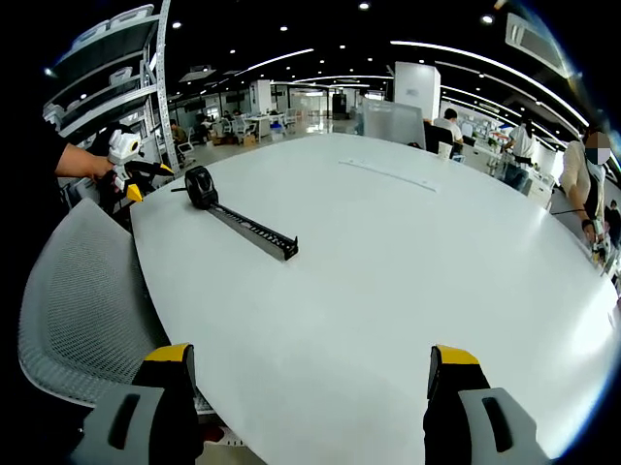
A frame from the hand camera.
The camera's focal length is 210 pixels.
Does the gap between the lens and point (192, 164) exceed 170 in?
No
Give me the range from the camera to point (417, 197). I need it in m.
Estimated at 0.382 m.
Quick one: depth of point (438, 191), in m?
Maybe 0.411 m.
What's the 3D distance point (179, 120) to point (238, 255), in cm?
It's about 612.0 cm.
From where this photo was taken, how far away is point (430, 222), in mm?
Its depth is about 310 mm.
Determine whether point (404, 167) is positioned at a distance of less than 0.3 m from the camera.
No
